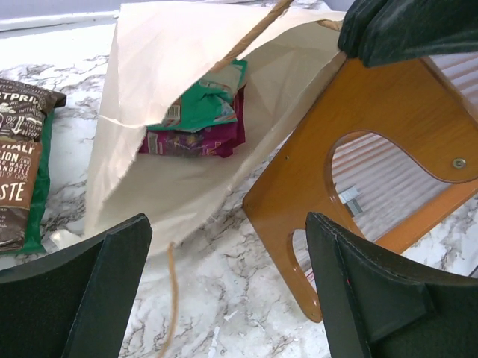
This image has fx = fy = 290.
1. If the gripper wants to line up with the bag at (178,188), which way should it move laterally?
Left
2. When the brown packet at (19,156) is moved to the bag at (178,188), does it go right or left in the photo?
Right
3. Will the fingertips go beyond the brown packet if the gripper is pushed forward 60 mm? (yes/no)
No
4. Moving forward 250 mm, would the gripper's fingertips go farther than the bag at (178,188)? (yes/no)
Yes
